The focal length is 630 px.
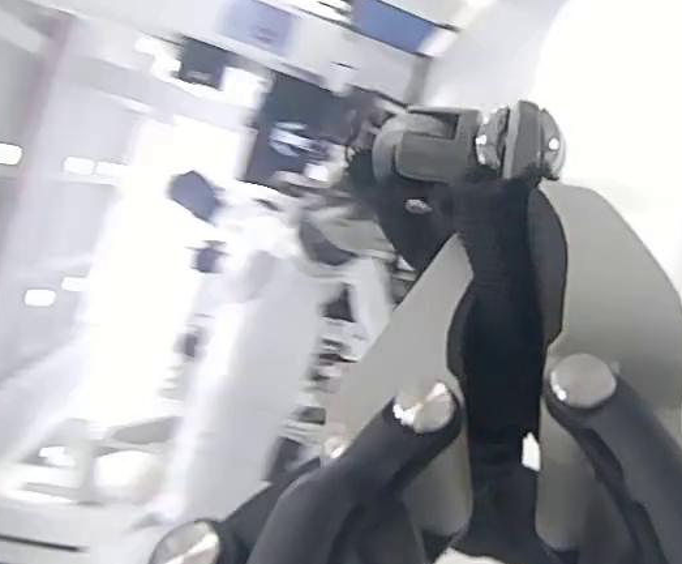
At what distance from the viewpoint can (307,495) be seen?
8.0 centimetres

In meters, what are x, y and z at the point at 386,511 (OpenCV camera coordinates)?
(0.006, 0.029, 0.081)

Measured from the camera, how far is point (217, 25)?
515.3cm

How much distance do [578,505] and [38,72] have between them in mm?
7000

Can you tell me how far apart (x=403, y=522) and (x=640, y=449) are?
3.2 centimetres

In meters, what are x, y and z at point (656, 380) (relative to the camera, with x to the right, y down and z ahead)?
(0.047, 0.015, 0.087)

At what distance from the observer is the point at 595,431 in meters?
0.076

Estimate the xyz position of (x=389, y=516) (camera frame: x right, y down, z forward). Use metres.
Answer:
(0.006, 0.030, 0.082)

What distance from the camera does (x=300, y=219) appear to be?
54.5cm

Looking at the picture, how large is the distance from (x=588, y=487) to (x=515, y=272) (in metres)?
0.044

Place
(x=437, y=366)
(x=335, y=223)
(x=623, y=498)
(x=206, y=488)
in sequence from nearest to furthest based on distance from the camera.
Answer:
(x=623, y=498), (x=437, y=366), (x=335, y=223), (x=206, y=488)

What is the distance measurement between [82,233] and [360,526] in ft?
22.970

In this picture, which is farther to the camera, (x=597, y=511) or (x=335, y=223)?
(x=335, y=223)

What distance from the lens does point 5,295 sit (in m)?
6.468

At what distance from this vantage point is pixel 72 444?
5967 millimetres

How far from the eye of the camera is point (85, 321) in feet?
22.825

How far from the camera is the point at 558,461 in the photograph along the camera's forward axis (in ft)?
0.283

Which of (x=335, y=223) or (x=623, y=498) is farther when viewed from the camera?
(x=335, y=223)

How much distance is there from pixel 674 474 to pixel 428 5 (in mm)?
5444

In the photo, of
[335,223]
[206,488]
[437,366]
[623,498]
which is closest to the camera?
[623,498]

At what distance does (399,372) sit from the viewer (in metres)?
0.099

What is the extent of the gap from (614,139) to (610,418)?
0.448m
